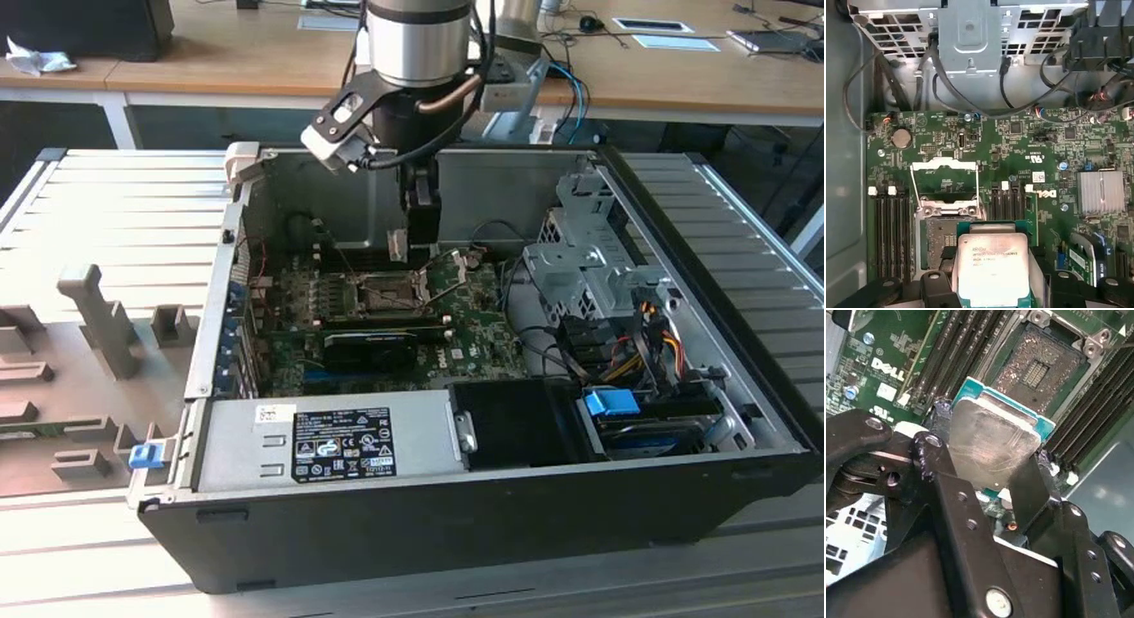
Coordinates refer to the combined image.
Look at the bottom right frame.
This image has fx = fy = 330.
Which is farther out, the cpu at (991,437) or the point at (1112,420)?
point at (1112,420)

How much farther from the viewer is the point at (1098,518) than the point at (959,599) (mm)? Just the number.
200

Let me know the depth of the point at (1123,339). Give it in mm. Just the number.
237

